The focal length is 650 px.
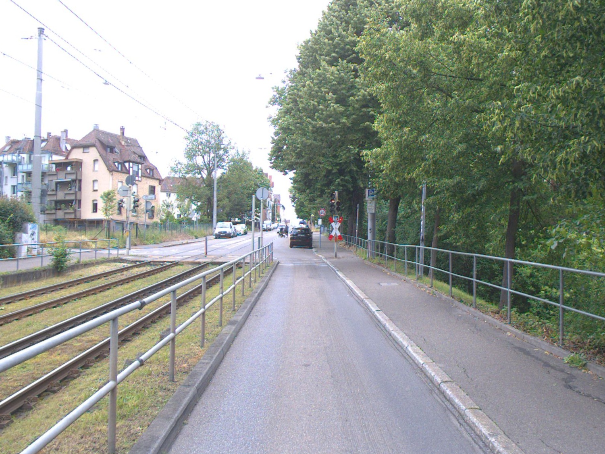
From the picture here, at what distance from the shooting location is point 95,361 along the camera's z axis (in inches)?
417

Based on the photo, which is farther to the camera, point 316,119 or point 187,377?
point 316,119

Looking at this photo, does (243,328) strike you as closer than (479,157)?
Yes

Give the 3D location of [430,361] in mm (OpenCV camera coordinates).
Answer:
(1490, 1495, 7555)

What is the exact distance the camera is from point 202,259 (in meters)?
34.6

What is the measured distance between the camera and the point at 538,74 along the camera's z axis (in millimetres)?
7062

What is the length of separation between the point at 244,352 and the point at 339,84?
61.8 feet

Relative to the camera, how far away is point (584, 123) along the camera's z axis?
5707mm

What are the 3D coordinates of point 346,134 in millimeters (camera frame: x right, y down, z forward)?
(1714, -3415, 25284)

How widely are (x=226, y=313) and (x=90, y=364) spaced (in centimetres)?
247

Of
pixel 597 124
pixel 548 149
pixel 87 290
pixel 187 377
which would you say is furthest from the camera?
pixel 87 290

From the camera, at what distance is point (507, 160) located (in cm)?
672

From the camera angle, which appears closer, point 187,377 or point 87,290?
point 187,377

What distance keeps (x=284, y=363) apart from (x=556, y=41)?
4407mm

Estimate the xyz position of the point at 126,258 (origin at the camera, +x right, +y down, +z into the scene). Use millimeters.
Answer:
(-8915, 1540, 33325)

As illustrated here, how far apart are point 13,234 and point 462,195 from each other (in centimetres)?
2164

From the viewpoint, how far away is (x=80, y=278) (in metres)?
24.8

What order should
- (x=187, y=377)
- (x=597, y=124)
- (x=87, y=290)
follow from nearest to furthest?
1. (x=597, y=124)
2. (x=187, y=377)
3. (x=87, y=290)

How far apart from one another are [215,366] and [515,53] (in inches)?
178

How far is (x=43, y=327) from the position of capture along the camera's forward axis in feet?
45.0

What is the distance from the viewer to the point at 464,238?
20.2 metres

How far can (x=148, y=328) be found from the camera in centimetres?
1408

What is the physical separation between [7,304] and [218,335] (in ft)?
33.5
